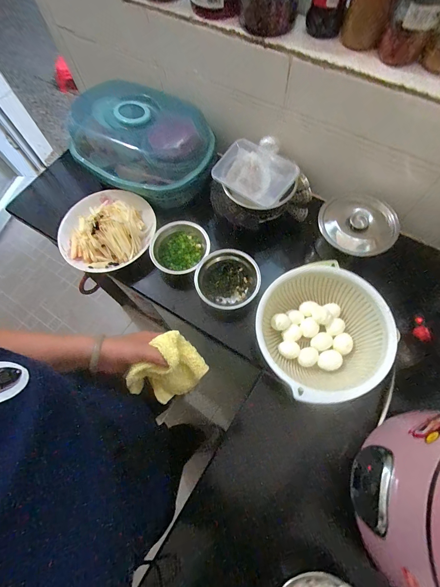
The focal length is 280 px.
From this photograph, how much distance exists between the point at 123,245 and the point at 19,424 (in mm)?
393

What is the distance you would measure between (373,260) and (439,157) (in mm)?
282

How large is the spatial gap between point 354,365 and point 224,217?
41.4cm

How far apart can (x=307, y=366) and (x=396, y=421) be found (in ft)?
0.537

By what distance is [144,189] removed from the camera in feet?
2.173

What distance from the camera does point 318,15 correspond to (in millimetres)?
498

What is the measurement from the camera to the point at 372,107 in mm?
507

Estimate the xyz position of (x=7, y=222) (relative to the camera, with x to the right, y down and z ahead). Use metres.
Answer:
(-1.265, -0.425, 1.690)

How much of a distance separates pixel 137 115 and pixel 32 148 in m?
1.756

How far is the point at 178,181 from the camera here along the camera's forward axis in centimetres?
65.0

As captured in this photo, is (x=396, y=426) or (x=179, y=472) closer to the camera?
(x=396, y=426)

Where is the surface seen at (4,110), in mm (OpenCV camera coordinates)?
(-1252, -1060, 1645)

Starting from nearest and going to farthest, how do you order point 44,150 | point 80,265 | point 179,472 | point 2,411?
point 2,411, point 179,472, point 80,265, point 44,150

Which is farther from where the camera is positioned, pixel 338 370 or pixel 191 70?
pixel 191 70

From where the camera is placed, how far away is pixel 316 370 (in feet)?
1.766

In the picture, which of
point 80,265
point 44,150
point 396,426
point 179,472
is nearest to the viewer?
point 396,426

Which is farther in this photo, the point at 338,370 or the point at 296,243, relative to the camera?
the point at 296,243

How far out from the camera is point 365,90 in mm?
493

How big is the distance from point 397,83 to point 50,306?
5.487ft

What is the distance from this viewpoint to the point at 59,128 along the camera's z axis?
2.115 meters

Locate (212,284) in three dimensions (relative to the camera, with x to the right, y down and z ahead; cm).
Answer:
(-1.6, -2.1, 62.9)

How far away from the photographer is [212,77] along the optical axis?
0.670m

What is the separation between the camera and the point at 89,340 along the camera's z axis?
41.5 cm
